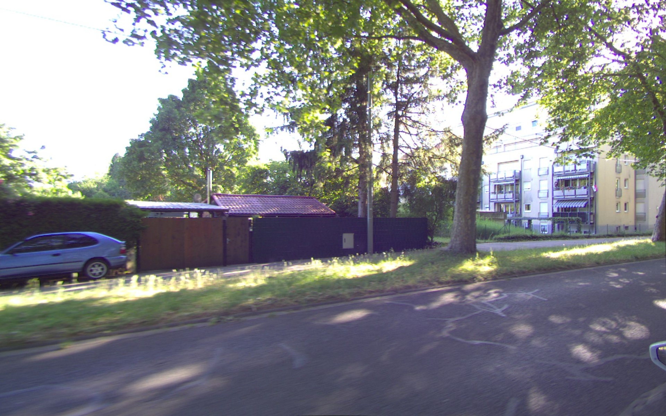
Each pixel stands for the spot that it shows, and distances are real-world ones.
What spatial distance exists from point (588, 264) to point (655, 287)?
3143 millimetres

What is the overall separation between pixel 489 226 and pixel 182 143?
26.1 meters

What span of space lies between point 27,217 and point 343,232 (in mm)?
11302

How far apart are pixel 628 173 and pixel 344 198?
40.5 meters

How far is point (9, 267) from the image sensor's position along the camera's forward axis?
8722 mm

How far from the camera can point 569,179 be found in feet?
146

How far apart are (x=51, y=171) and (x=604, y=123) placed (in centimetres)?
2808

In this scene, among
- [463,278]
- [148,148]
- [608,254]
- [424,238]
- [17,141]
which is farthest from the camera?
[148,148]

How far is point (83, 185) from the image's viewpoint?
7170 cm

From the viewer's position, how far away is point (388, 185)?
2139cm

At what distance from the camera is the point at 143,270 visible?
11240 mm

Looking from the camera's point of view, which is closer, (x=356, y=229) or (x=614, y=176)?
(x=356, y=229)

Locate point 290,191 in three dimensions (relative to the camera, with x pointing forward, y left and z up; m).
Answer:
(22.65, 3.01, 1.23)

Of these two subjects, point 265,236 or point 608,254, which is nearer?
point 608,254

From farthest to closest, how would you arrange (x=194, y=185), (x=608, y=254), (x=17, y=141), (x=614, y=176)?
(x=614, y=176) → (x=194, y=185) → (x=17, y=141) → (x=608, y=254)

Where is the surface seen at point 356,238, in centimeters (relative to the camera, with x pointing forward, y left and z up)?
(1635, -101, -128)

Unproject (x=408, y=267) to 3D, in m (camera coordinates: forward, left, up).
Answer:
(7.93, -1.69, -1.26)

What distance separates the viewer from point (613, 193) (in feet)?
133

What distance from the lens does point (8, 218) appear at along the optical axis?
1016cm

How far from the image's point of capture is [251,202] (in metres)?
17.3

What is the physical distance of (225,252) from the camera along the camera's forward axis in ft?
44.0

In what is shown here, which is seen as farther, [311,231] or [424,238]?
[424,238]

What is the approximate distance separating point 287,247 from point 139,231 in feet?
18.2
